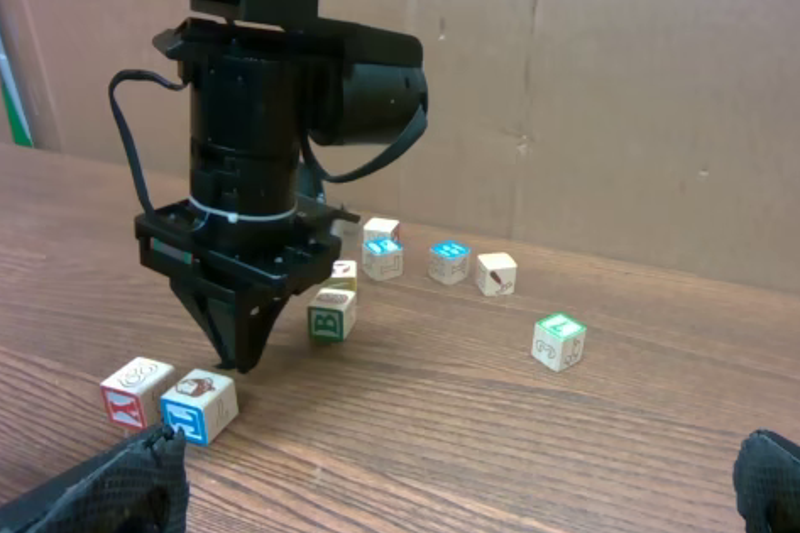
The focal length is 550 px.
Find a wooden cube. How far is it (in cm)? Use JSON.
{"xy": [134, 390], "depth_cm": 33.0}
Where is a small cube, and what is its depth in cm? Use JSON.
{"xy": [202, 398], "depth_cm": 32.9}
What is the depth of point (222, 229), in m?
0.291
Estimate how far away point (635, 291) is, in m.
0.556
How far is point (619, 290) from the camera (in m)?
0.558
